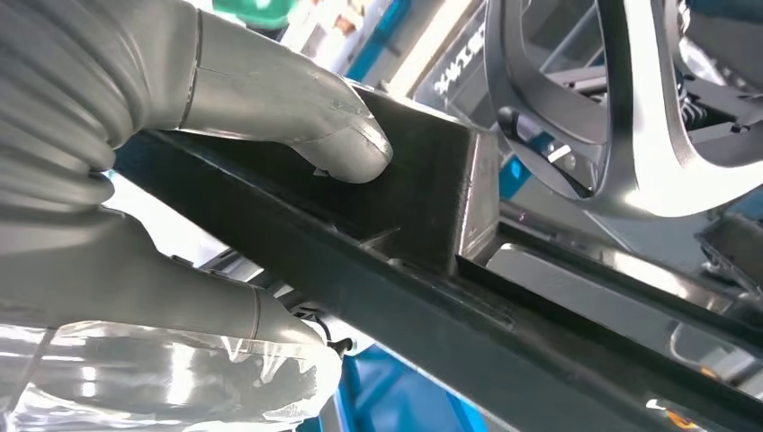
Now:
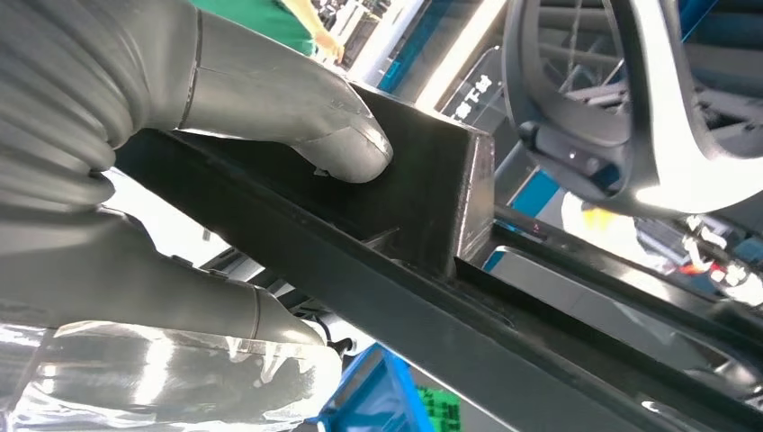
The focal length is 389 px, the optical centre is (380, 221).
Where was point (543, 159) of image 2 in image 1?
[521, 148]
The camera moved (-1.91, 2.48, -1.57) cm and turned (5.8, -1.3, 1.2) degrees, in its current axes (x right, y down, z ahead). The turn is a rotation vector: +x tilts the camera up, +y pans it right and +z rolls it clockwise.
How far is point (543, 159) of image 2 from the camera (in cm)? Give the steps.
In image 1: (521, 148)
Lens distortion: small
With the camera's turn undone = (521, 148) rotated by (-5.8, 1.3, -1.2) degrees = (528, 185)
Parallax in y = 185 − 159 = 26 px
Pixels from centre = 185 − 221 = -36 px
Depth = (focal length × move down − pixels from centre × move ahead) ÷ parallax = (389 × 2.48 − (-36) × (-1.57)) ÷ 26 = (964.72 − 56.52) ÷ 26 = 908.2 ÷ 26 = 34.9 cm
